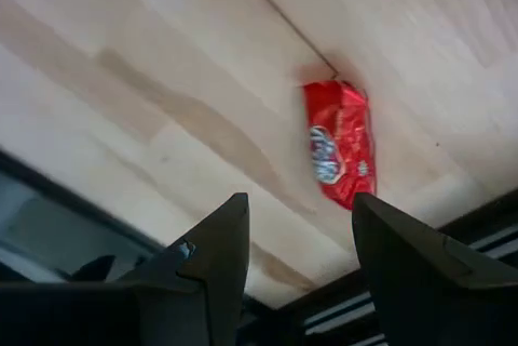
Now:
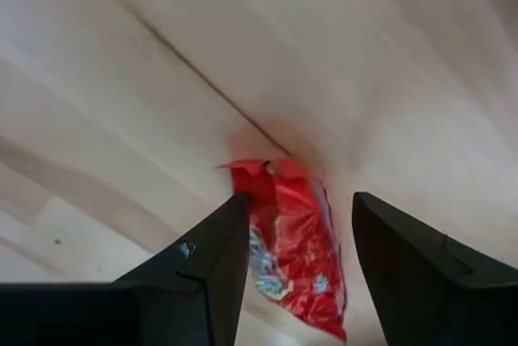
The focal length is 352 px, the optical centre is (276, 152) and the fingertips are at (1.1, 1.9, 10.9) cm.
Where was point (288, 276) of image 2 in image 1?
[343, 160]
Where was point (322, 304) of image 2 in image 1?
[361, 187]
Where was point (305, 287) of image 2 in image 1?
[353, 169]
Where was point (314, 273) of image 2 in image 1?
[359, 158]
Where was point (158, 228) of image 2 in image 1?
[242, 144]
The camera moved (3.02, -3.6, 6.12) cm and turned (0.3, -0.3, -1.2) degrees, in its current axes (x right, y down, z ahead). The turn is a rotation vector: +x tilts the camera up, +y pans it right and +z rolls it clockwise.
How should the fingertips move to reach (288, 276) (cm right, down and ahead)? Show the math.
Match in image 1: (343, 160)
Lens distortion: small
Corrected for the turn = (343, 160) rotated by (-0.3, 0.3, 1.2) degrees = (345, 163)
Parallax in y = 163 − 276 = -113 px
Pixels from centre = 163 − 152 = 11 px
Depth = (focal length × move down − pixels from centre × move ahead) / parallax = (352 × (-3.6) − 11 × 6.12) / (-113) = (-1267.2 − 67.32) / (-113) = -1334.52 / (-113) = 11.8 cm
Right of the camera = (x − centre x) × depth / focal length = (288 − 276) × 11.8 / 352 = 0.4 cm
Down from the camera = (y − centre y) × depth / focal length = (276 − 152) × 11.8 / 352 = 4.2 cm
From the fingertips = (right, down, depth) − fingertips = (0.4, 4.2, 11.8) − (1.1, 1.9, 10.9) = (-0.7, 2.3, 0.9) cm
Would closing now pinch that exact spot? no
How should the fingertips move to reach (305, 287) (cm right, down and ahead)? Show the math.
Match in image 1: (353, 169)
Lens distortion: small
Corrected for the turn = (353, 169) rotated by (-0.3, 0.3, 1.2) degrees = (355, 172)
Parallax in y = 172 − 287 = -115 px
Pixels from centre = 172 − 152 = 20 px
Depth = (focal length × move down − pixels from centre × move ahead) / parallax = (352 × (-3.6) − 20 × 6.12) / (-115) = (-1267.2 − 122.4) / (-115) = -1389.6 / (-115) = 12.1 cm
Right of the camera = (x − centre x) × depth / focal length = (305 − 276) × 12.1 / 352 = 1.0 cm
Down from the camera = (y − centre y) × depth / focal length = (287 − 152) × 12.1 / 352 = 4.6 cm
From the fingertips = (right, down, depth) − fingertips = (1.0, 4.6, 12.1) − (1.1, 1.9, 10.9) = (-0.1, 2.7, 1.2) cm
Would closing now pinch that exact spot? no
